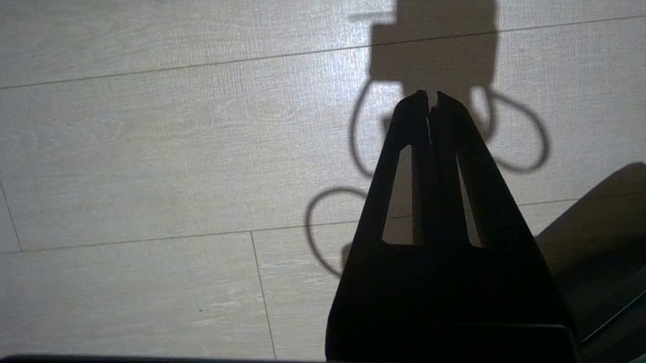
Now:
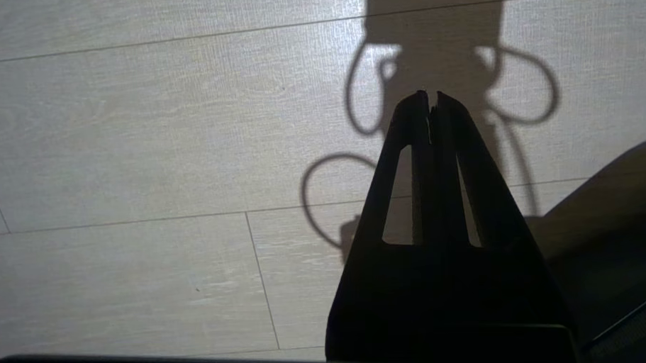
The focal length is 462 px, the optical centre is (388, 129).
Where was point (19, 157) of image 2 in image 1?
[38, 176]
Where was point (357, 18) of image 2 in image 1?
[360, 48]
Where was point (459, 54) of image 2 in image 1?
[453, 81]
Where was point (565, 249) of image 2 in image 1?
[559, 269]
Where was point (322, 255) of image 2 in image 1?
[323, 275]
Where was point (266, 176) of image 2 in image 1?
[272, 196]
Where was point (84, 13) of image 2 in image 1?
[110, 42]
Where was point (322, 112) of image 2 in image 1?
[326, 134]
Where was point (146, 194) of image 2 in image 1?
[156, 213]
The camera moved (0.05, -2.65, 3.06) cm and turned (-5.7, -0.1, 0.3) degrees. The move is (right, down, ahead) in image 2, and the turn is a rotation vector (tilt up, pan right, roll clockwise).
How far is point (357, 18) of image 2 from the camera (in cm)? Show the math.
Same point in image 1: (360, 48)
Lens distortion: small
Corrected for the turn = (360, 48) rotated by (5.7, 0.1, -0.3) degrees = (360, 0)
Disparity in y = 0 - 18 = -18 px
Pixels from centre = 0 - 129 = -129 px
Depth = (focal length * move down - pixels from centre * move ahead) / disparity = (462 * (-2.65) - (-129) * 3.06) / (-18) = (-1224.3 - (-394.74)) / (-18) = -829.56 / (-18) = 46.1 cm
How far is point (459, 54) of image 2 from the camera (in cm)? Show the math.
Same point in image 1: (453, 81)
Lens distortion: small
Corrected for the turn = (453, 81) rotated by (5.7, 0.1, -0.3) degrees = (454, 34)
Disparity in y = 34 - 54 = -20 px
Pixels from centre = 34 - 129 = -95 px
Depth = (focal length * move down - pixels from centre * move ahead) / disparity = (462 * (-2.65) - (-95) * 3.06) / (-20) = (-1224.3 - (-290.7)) / (-20) = -933.6 / (-20) = 46.7 cm
